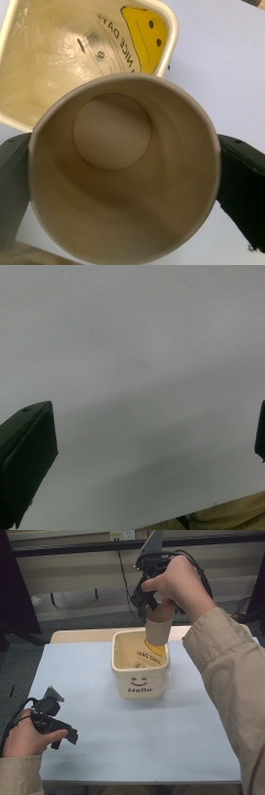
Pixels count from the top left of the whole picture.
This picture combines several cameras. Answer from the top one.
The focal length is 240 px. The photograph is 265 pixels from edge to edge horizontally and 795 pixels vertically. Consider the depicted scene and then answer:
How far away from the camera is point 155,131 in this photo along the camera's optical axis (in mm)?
151

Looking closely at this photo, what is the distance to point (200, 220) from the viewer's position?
8.6cm

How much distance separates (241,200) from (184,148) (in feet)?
0.09

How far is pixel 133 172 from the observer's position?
0.501 feet

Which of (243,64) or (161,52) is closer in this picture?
(161,52)

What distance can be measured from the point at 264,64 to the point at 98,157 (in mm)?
343

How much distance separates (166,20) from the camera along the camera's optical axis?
0.22 m

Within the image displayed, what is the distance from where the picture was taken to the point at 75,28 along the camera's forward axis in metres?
0.34

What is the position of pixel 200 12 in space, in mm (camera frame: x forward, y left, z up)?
(367, -98, 176)

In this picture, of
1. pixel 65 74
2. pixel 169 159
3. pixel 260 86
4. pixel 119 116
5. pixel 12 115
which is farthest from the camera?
pixel 260 86

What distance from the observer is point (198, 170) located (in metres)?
0.10

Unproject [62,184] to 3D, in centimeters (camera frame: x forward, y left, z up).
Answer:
(10.4, 3.1, -2.3)

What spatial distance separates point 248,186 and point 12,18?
22.8cm

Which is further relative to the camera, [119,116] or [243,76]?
[243,76]

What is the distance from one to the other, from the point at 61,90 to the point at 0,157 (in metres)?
0.29

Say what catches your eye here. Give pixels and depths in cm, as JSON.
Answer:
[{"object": "cup", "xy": [124, 182], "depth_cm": 14.2}, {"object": "container", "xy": [31, 61], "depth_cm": 30.5}]

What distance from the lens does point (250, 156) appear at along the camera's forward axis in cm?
8.3

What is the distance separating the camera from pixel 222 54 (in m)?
0.38
